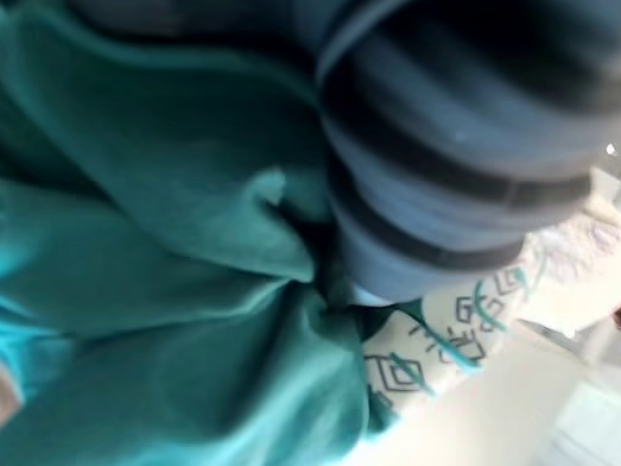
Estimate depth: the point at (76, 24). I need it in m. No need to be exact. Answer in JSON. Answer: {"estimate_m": 0.08}
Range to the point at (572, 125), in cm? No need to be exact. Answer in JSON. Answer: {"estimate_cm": 6}
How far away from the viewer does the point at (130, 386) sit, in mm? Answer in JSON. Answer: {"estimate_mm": 93}
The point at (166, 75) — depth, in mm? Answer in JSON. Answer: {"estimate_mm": 81}
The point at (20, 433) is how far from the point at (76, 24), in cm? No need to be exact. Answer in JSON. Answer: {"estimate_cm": 10}
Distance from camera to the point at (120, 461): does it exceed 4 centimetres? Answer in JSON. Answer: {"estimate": true}
